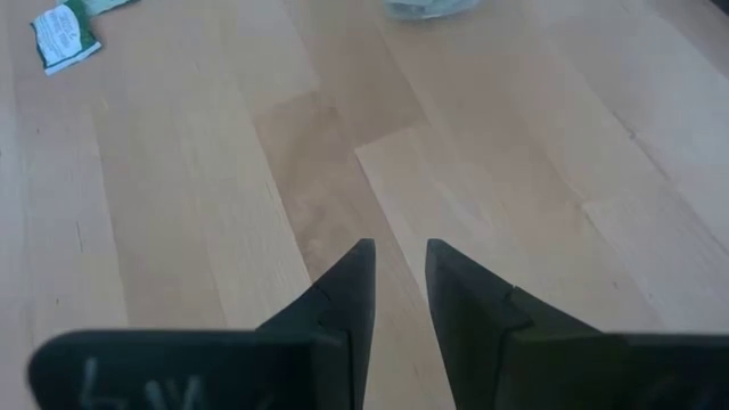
Which of these is closer to the viewer: pixel <91, 328> or pixel <93, 71>? -> Pixel <91, 328>
Using depth, how far is pixel <388, 68> from pixel <162, 199>? -> About 6.0 inches
How far is pixel <673, 82> from where the picture was taken? -> About 8.2 inches
Guess how far pixel <664, 103> is from the lens. -> About 8.0 inches
For the log: distance between pixel <91, 328> and pixel <365, 67>? -> About 8.2 inches
